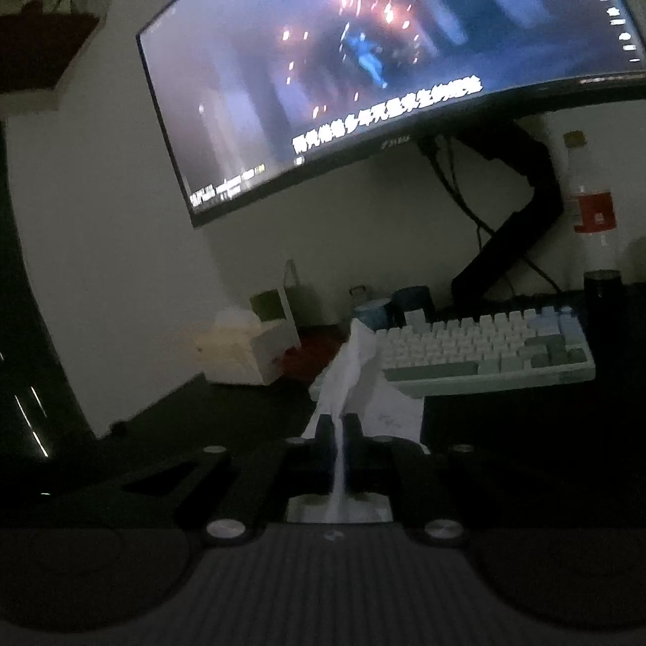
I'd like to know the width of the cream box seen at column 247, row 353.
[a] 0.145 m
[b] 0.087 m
[b] 0.087 m
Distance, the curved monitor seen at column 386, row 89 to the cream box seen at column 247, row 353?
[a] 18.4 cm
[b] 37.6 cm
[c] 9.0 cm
[b] 37.6 cm
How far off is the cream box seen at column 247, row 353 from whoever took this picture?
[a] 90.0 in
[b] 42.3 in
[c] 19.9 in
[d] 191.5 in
[c] 19.9 in
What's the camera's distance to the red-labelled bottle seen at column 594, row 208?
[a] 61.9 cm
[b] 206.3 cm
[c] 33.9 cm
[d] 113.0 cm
[c] 33.9 cm
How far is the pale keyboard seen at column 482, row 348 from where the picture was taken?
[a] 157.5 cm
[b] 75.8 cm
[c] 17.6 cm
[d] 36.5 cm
[d] 36.5 cm
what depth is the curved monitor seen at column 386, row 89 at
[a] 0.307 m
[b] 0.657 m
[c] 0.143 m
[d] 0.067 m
[a] 0.307 m
